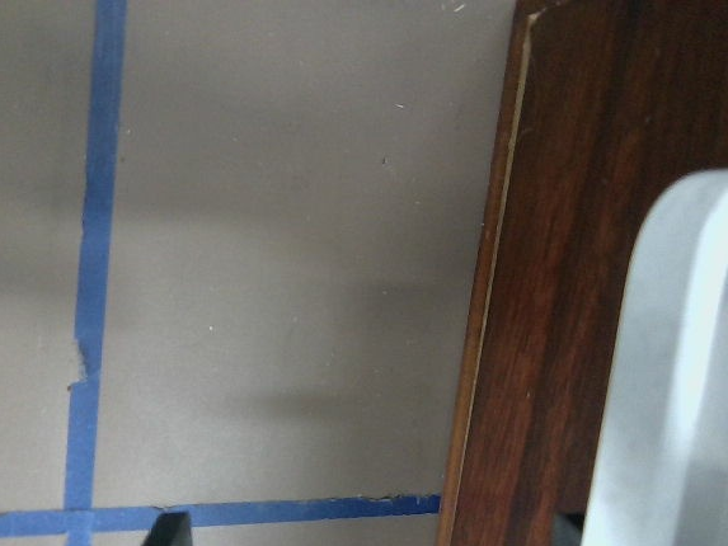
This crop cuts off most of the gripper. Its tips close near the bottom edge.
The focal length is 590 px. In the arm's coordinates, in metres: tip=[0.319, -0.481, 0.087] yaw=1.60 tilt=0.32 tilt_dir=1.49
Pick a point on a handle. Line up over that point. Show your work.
Handle: at (666, 406)
Going straight down, the gripper lands at: (284, 419)
Offset right in the image ~ 0.028 m
Offset up in the image ~ 0.048 m
Image right, in the arm's axes = (cos(yaw), sin(yaw)) = (cos(1.60), sin(1.60)) = (-0.029, 1.000)
Image up, in the arm's axes = (-sin(yaw), cos(yaw)) = (-1.000, -0.029)
Move = offset right * image right + offset up * image up = 0.028 * (-0.029, 1.000) + 0.048 * (-1.000, -0.029) = (-0.049, 0.027) m
New position = tip + move = (0.319, -0.481) + (-0.049, 0.027) = (0.270, -0.454) m
Length of the move = sqrt((-0.049)**2 + 0.027**2) = 0.056 m
Lined up before moving (within 0.02 m)? 0.056 >= 0.02, so no
